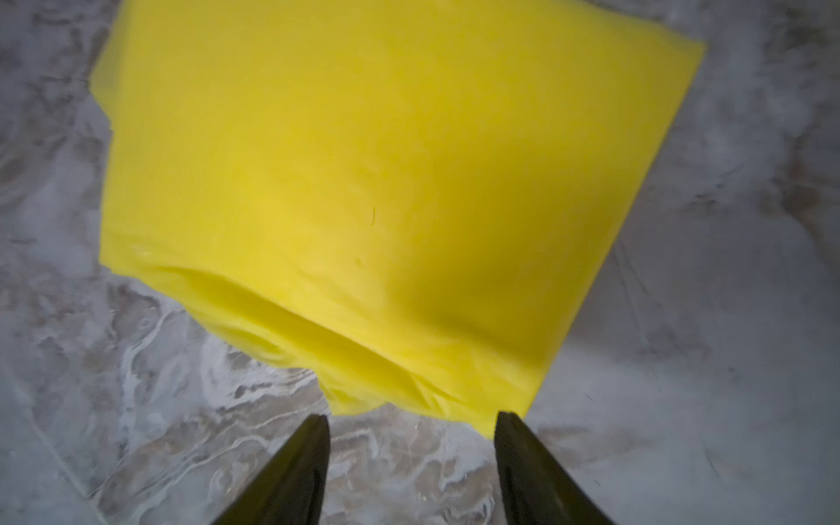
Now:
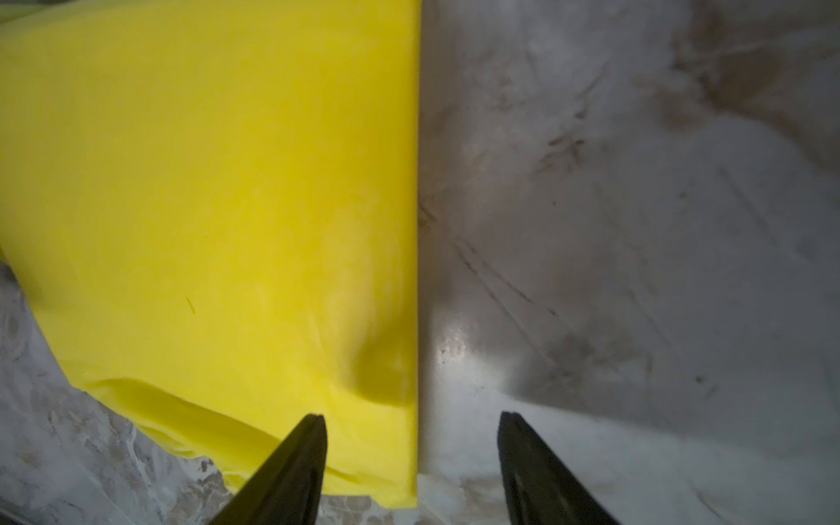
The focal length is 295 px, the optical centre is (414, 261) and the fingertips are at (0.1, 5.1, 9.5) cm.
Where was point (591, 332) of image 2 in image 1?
[678, 325]
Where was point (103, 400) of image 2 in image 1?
[160, 288]
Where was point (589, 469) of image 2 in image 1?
[643, 425]
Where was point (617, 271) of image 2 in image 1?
[707, 288]
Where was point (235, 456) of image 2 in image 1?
[353, 371]
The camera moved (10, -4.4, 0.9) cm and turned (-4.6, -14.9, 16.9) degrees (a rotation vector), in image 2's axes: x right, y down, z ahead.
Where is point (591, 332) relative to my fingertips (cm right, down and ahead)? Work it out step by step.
Same point in image 1: (678, 325)
Lens distortion: small
With the camera's turn undone = (678, 325) rotated by (4.6, 14.9, -16.9) degrees = (868, 198)
Parallax in x = 868 − 591 = 277 px
Pixels from centre = 868 − 414 = 454 px
Depth = (focal length × move right − pixels from centre × move ahead) / parallax = (295 × 10 − 454 × 0.9) / 277 = (2950 − 408.6) / 277 = 2541.4 / 277 = 9.2 cm
Right of the camera = (x − centre x) × depth / focal length = (591 − 414) × 9.2 / 295 = 5.5 cm
Down from the camera = (y − centre y) × depth / focal length = (332 − 261) × 9.2 / 295 = 2.2 cm
From the fingertips = (right, down, depth) − fingertips = (5.5, 2.2, 9.2) − (0.1, 5.1, 9.5) = (5.4, -2.9, -0.3) cm
Would the fingertips close on that exact spot? no
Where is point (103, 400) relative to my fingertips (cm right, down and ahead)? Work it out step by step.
Same point in image 1: (160, 288)
Lens distortion: small
With the camera's turn undone = (160, 288) rotated by (4.6, 14.9, -16.9) degrees = (284, 313)
Parallax in x = 284 − 103 = 181 px
Pixels from centre = 284 − 414 = -130 px
Depth = (focal length × move right − pixels from centre × move ahead) / parallax = (295 × 10 − (-130) × 0.9) / 181 = (2950 − (-117)) / 181 = 3067 / 181 = 16.9 cm
Right of the camera ≈ -17.9 cm
Down from the camera ≈ 7.5 cm
From the fingertips = (right, down, depth) − fingertips = (-17.9, 7.5, 16.9) − (0.1, 5.1, 9.5) = (-18.0, 2.4, 7.4) cm
Would the fingertips close on that exact spot? no
